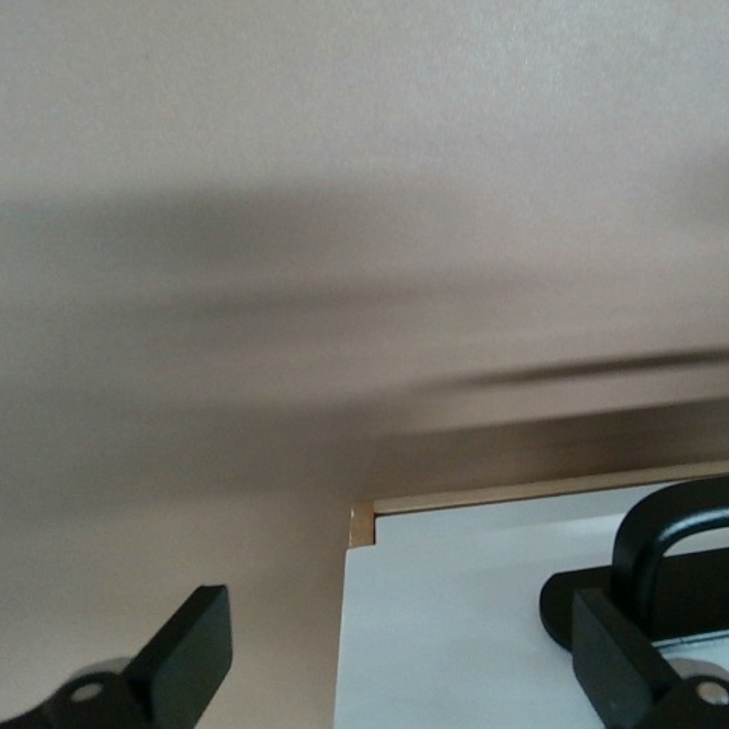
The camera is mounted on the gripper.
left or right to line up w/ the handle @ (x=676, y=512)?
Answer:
Right.
